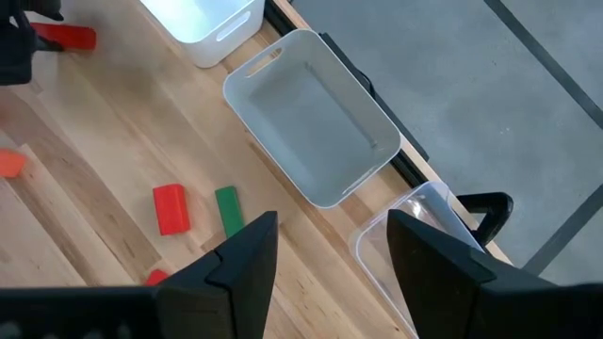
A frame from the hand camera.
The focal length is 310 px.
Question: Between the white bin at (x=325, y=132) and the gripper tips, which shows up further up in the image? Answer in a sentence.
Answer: In the image, the white bin at (x=325, y=132) appears further up.

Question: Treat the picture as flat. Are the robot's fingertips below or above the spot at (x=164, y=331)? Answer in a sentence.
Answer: In the picture, the robot's fingertips are above the spot at (x=164, y=331).

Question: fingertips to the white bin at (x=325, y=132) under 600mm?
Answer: yes

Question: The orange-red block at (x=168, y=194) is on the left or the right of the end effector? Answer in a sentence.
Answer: Compared with the jaws, the orange-red block at (x=168, y=194) is off to the left.

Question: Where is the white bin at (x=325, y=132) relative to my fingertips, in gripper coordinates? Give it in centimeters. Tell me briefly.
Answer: It's 1.4cm right, 4.8cm down and 33.4cm forward in the gripper's frame.

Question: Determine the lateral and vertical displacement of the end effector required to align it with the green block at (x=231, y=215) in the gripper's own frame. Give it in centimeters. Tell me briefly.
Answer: The gripper should go 11.1cm left and 13.8cm down.

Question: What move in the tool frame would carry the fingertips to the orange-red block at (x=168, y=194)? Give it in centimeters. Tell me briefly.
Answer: Move 18.4cm left, 10.5cm down and 24.6cm forward.

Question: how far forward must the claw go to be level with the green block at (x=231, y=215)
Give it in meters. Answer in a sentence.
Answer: The approach-axis offset between the TCP and the green block at (x=231, y=215) is 0.254m.

